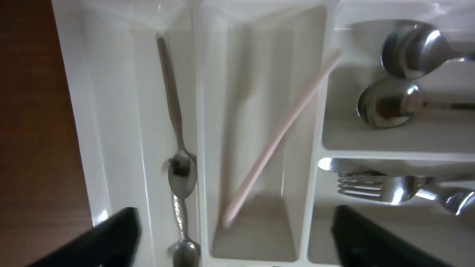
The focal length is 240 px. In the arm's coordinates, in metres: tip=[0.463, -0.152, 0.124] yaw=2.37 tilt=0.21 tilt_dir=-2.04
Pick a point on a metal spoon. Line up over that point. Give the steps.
Metal spoon: at (418, 50)
Where the gripper would land: (246, 135)
Offset right in the picture ≈ 0.131 m
Offset up in the picture ≈ 0.075 m
Picture right, in the arm's axes = (cos(yaw), sin(yaw)) = (cos(2.37), sin(2.37)) = (-0.717, 0.697)
Picture up, in the arm's axes = (-sin(yaw), cos(yaw)) = (-0.697, -0.717)
Move = offset right × picture right + offset up × picture up = 0.131 × (-0.717, 0.697) + 0.075 × (-0.697, -0.717) = (-0.146, 0.038) m
Goal = tip + move = (0.463, -0.152) + (-0.146, 0.038) = (0.317, -0.114) m
Length of the move = √((-0.146)² + 0.038²) = 0.151 m
Lined up before the move (within 0.02 m)? 0.151 ≥ 0.02, so no
